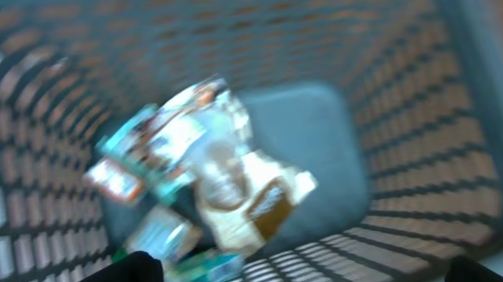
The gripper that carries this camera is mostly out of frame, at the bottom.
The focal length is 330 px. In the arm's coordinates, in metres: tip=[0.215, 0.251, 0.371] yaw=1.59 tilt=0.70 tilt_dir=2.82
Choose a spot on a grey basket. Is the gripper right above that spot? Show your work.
Grey basket: at (99, 42)
Going straight down, the gripper lands at: (228, 230)
Error right in the image: about -0.131 m
Error up in the image: about 0.171 m
Image right, in the arm's axes = (cos(yaw), sin(yaw)) = (cos(1.59), sin(1.59)) = (-0.019, 1.000)
Image up, in the arm's axes = (-sin(yaw), cos(yaw)) = (-1.000, -0.019)
Move = error right * image right + error up * image up = -0.131 * (-0.019, 1.000) + 0.171 * (-1.000, -0.019) = (-0.169, -0.134) m
New position = tip + move = (0.215, 0.251) + (-0.169, -0.134) = (0.046, 0.117) m
Distance to move = sqrt((-0.169)^2 + (-0.134)^2) = 0.216 m
Lined up (within 0.02 m)? 0.216 >= 0.02, so no
